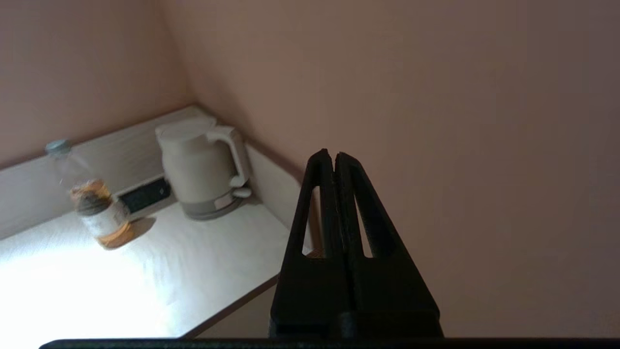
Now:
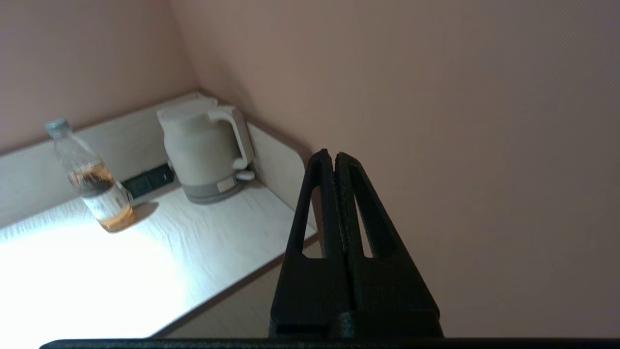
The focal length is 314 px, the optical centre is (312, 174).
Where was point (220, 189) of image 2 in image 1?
[217, 206]
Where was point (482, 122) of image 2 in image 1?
[468, 173]
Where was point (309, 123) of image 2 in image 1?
[306, 150]
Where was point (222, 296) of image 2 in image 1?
[219, 316]
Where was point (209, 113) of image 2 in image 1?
[208, 134]
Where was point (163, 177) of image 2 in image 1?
[160, 192]
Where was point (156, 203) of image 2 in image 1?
[153, 219]
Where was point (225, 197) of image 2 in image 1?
[222, 214]
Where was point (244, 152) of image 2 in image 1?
[241, 170]
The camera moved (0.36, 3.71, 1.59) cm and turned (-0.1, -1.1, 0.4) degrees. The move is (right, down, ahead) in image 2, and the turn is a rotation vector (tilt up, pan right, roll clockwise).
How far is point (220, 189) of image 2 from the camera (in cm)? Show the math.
In image 1: (217, 206)
Lens distortion: small
Without the rotation = (217, 206) rotated by (0.1, 1.1, -0.4) degrees = (224, 206)
Shift in y = 206 - 189 = 17 px
Pixels from centre = 206 - 174 = 32 px
Depth = (focal length * move down - pixels from centre * move ahead) / shift = (314 * 3.71 - 32 * 1.59) / 17 = (1164.94 - 50.88) / 17 = 1114.06 / 17 = 65.5 cm
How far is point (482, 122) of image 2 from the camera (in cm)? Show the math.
In image 1: (468, 173)
Lens distortion: small
Without the rotation = (468, 173) rotated by (0.1, 1.1, -0.4) degrees = (476, 171)
Shift in y = 171 - 122 = 49 px
Pixels from centre = 171 - 174 = -3 px
Depth = (focal length * move down - pixels from centre * move ahead) / shift = (314 * 3.71 - (-3) * 1.59) / 49 = (1164.94 - (-4.77)) / 49 = 1169.71 / 49 = 23.9 cm
